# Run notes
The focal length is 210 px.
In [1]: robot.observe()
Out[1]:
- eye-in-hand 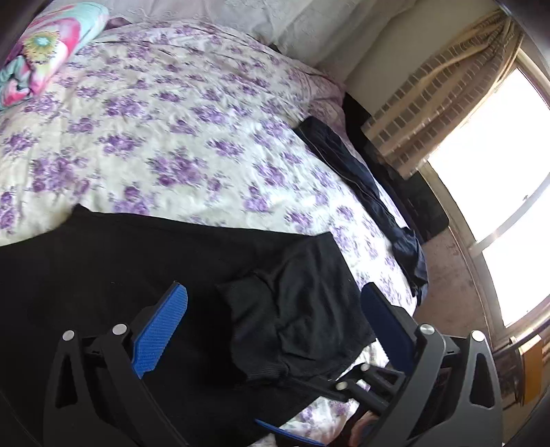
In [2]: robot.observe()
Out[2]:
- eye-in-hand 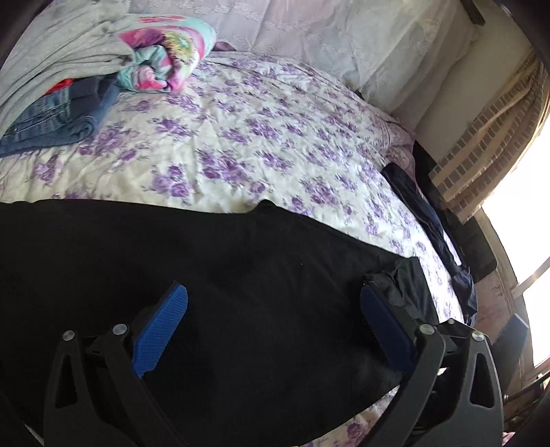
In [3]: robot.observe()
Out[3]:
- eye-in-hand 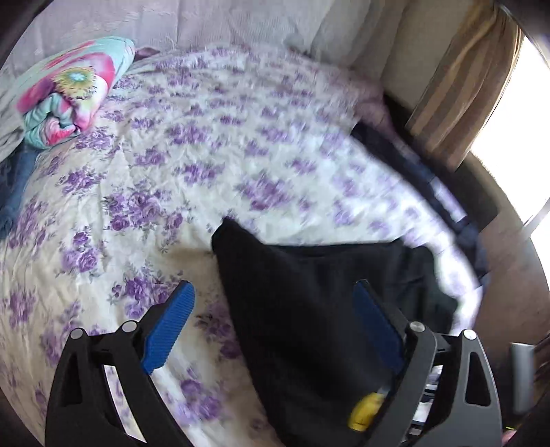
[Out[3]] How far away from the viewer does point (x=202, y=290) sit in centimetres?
16.6 cm
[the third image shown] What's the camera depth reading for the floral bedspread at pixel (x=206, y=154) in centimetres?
27.4 cm
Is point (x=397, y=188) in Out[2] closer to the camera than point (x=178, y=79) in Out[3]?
nope
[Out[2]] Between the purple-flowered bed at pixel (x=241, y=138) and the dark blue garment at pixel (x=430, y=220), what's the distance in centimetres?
57.8 cm
